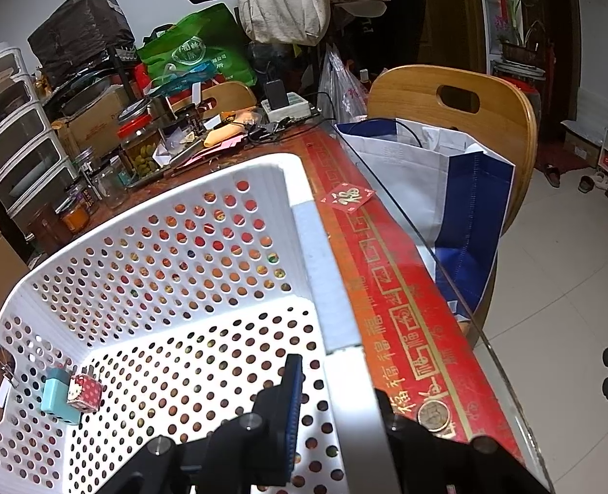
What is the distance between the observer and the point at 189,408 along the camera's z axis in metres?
0.188

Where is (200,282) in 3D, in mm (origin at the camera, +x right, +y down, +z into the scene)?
(-84, 27, 232)

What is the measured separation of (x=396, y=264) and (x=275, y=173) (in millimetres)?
141

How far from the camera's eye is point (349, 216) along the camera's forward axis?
12.97 inches

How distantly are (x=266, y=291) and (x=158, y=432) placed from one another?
0.483ft

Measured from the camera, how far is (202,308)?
245 millimetres

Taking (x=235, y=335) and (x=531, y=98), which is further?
(x=531, y=98)

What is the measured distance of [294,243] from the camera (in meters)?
0.215

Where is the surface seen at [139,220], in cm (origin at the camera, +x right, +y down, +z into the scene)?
(-12.2, -2.3, 19.9)

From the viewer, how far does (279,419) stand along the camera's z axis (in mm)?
78

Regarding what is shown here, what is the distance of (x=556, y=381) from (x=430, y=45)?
6.263 ft

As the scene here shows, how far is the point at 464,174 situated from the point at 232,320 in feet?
1.298

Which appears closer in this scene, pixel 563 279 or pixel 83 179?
pixel 83 179

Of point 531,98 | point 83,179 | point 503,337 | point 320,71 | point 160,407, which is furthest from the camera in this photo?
point 531,98

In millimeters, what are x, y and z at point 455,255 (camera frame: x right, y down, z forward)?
(275, 8, 495)

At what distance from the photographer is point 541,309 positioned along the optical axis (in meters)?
0.909

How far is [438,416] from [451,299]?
10.6cm

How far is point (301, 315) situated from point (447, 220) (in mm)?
352

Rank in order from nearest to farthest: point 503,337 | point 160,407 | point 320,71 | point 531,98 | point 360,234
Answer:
1. point 160,407
2. point 360,234
3. point 320,71
4. point 503,337
5. point 531,98

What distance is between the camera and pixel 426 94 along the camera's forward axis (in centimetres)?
52.7

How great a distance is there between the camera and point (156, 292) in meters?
0.232

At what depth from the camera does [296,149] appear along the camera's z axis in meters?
0.518

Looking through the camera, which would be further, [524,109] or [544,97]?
[544,97]
